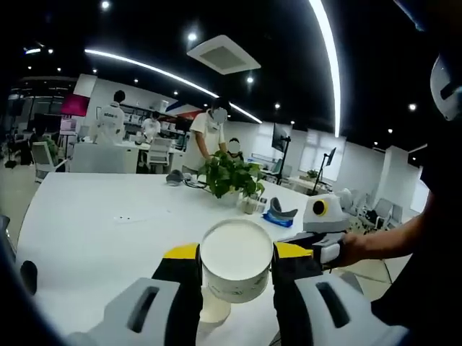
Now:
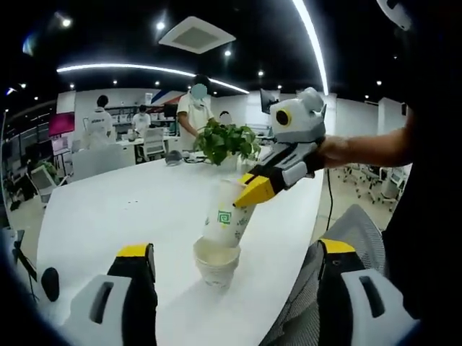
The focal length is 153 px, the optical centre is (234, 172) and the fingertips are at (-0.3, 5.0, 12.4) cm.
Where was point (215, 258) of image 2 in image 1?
[206, 312]
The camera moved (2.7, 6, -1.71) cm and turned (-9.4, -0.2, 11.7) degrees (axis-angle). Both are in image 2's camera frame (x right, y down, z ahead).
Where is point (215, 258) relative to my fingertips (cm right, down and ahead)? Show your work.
In image 1: (206, 312)
Lens distortion: too large to triangulate
Estimated depth ~ 21.2 cm
Right of the camera ~ -2.9 cm
Down from the camera ~ 13.6 cm
From the fingertips = (right, down, depth) - fingertips = (-2.9, 13.6, 21.2) - (-0.3, 5.0, 12.4) = (-2.6, 8.6, 8.8) cm
Between the fingers? no
